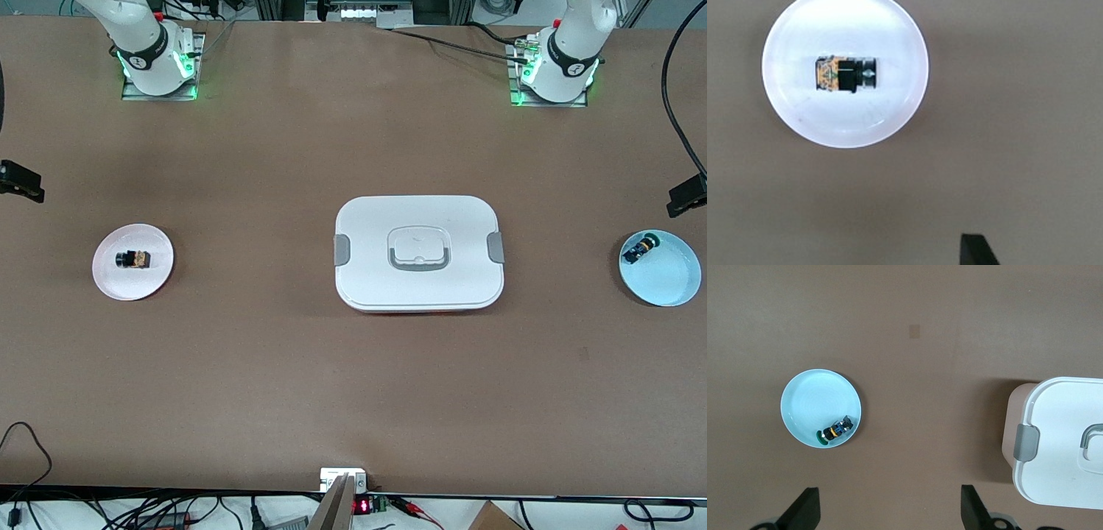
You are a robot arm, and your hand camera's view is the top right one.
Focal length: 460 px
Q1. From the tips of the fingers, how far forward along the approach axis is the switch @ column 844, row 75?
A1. About 13.5 inches along the axis.

